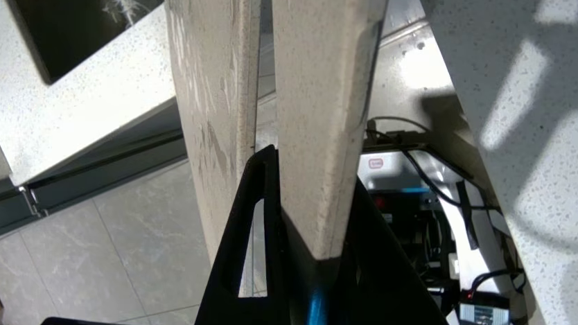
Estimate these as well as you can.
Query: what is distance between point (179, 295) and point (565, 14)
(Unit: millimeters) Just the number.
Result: 1613
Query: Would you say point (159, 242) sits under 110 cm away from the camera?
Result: Nope.
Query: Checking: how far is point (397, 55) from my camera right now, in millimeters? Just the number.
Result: 1258
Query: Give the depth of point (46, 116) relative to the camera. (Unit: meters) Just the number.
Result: 0.66
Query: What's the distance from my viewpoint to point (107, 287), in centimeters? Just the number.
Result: 187
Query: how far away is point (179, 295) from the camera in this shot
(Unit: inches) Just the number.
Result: 67
